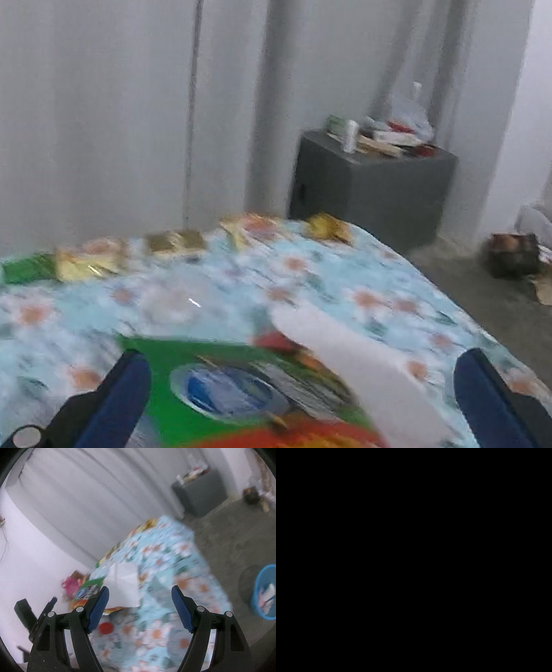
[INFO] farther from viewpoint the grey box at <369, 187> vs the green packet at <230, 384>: grey box
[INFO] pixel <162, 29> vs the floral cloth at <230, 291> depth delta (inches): 20.5
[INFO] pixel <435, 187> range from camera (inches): 56.9
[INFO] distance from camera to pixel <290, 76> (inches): 45.1
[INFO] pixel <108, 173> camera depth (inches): 41.6
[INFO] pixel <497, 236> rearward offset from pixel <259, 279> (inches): 42.0
